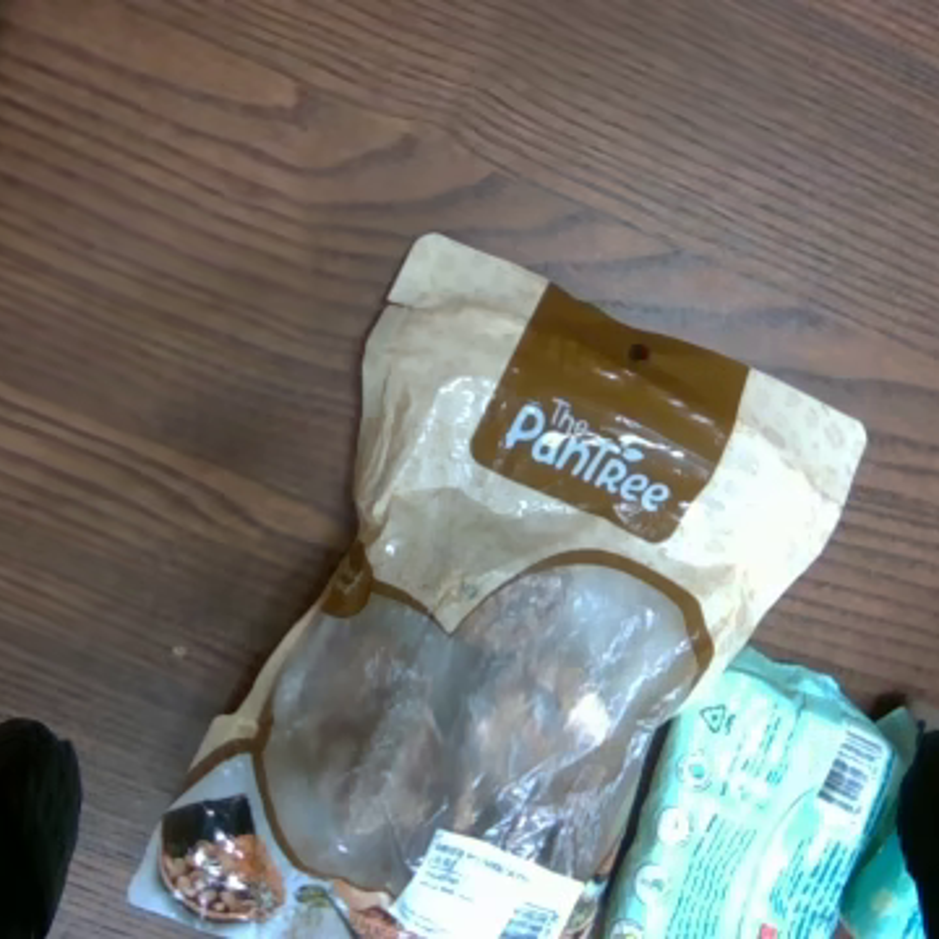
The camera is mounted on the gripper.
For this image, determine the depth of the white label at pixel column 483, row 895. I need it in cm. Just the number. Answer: 24.7
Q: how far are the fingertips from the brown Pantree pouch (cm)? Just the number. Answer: 16.4
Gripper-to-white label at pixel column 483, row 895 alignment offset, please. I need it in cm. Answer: right by 0.2; down by 14.8
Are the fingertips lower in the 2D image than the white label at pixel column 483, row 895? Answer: no
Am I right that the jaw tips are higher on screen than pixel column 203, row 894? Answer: yes
